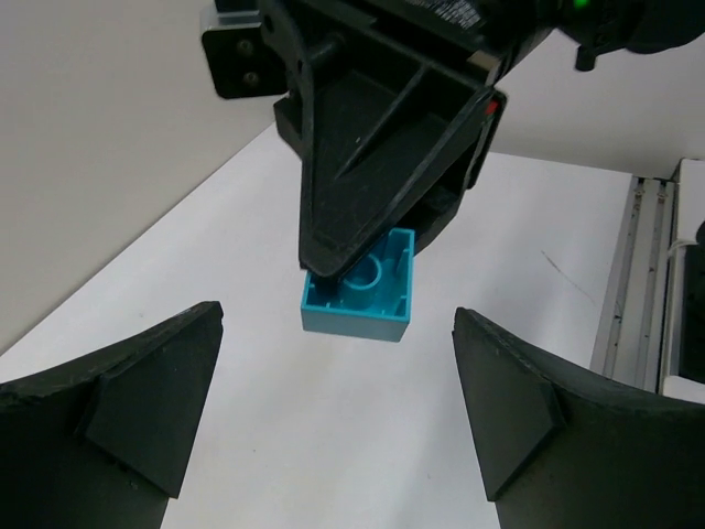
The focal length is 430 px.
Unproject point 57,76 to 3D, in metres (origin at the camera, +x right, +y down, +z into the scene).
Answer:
(-0.384, -0.250, 0.558)

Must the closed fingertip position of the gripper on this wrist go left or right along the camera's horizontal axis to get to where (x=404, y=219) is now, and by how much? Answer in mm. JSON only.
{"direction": "right", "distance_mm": 26}

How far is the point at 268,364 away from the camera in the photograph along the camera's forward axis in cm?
51.8

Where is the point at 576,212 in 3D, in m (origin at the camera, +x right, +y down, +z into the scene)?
(0.322, -0.081, 0.618)

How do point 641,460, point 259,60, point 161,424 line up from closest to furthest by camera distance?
point 641,460 < point 161,424 < point 259,60

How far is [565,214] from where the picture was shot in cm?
61.8

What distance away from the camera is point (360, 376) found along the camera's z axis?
48.8 centimetres

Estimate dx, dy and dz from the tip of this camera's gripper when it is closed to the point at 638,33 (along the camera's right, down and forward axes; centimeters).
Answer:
(13.8, -12.5, 4.8)

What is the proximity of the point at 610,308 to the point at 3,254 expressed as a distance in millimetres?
768

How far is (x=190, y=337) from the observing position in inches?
4.87

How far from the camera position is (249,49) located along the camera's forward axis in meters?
0.219

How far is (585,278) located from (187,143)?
67.1cm

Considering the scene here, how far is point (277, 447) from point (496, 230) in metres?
0.408

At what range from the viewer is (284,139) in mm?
220

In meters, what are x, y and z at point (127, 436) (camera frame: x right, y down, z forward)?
(-0.048, 0.036, 0.091)

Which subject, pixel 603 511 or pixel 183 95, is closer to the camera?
pixel 603 511

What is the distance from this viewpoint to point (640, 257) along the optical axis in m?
0.565

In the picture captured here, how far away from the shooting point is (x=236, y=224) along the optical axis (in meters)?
0.719

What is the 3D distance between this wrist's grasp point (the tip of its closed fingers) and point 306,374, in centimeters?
36.9

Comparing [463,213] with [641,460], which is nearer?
[641,460]

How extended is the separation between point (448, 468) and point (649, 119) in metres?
0.585

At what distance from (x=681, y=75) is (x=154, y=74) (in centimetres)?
76.3

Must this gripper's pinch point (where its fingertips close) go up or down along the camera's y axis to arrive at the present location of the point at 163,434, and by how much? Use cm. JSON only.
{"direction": "down", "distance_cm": 2.5}

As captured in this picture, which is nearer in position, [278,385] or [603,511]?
[603,511]

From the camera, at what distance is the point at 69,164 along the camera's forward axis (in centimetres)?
60.2

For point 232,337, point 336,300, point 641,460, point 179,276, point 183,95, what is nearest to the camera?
point 641,460

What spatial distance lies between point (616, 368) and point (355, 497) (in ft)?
1.003
